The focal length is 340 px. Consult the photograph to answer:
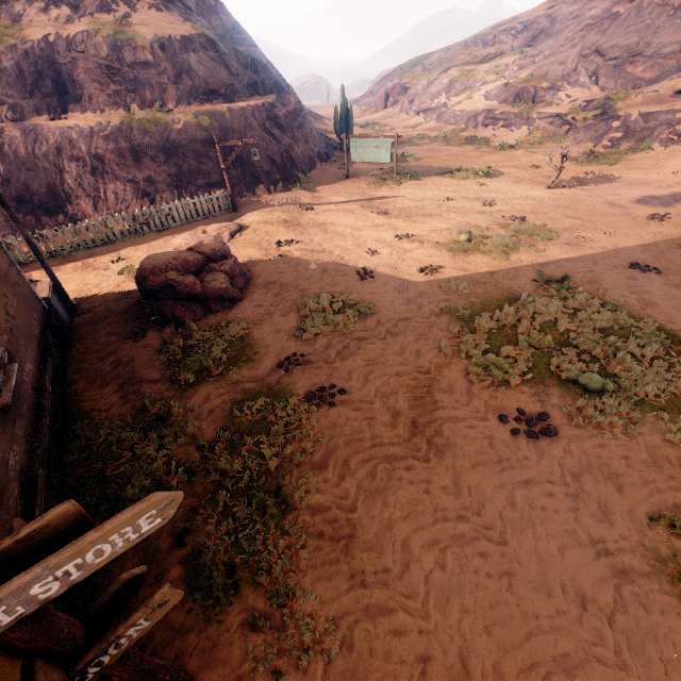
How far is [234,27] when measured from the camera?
33719 millimetres

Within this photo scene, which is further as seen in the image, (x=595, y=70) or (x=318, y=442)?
(x=595, y=70)

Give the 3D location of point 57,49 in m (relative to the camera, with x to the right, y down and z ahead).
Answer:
(-13.99, -14.41, 16.86)

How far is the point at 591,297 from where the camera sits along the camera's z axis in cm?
867

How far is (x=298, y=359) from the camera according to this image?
7.32 m

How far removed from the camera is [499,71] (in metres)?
33.9

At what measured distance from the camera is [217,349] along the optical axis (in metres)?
7.66

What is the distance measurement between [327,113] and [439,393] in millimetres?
60227

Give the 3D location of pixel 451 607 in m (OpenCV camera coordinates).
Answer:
(1.27, 3.04, 3.89)

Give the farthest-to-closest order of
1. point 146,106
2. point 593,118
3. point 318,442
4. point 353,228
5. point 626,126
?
point 593,118 → point 626,126 → point 146,106 → point 353,228 → point 318,442

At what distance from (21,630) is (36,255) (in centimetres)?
983

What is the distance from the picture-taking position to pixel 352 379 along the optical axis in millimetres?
6777

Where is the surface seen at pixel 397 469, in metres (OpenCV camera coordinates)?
(0.87, 1.97, 5.18)

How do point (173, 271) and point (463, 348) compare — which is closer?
point (463, 348)

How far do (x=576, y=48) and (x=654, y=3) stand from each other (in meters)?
4.69

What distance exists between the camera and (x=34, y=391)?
218 inches

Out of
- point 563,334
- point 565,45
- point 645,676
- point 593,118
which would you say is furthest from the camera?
point 565,45

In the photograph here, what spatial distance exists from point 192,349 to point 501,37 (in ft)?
184

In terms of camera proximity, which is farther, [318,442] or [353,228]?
[353,228]

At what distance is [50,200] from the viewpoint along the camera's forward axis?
14.1 m

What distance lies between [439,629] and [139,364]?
284 inches

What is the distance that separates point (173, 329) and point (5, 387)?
138 inches

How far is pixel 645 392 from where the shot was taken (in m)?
6.20
